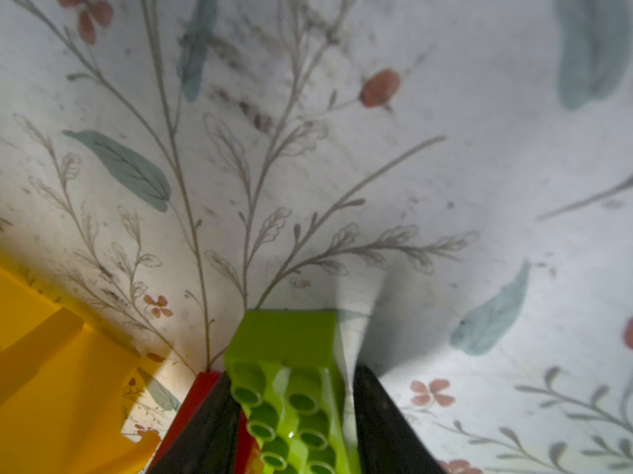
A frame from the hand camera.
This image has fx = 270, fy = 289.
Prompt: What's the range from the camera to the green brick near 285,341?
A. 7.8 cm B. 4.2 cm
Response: A

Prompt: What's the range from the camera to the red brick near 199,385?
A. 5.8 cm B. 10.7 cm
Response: B

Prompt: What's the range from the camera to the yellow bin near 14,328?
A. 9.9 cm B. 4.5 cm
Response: A

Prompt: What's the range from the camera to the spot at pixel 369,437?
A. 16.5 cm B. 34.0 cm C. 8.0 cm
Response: C

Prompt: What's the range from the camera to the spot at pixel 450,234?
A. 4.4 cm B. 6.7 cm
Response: B

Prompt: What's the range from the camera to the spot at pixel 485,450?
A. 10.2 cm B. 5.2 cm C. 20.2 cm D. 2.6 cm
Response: A

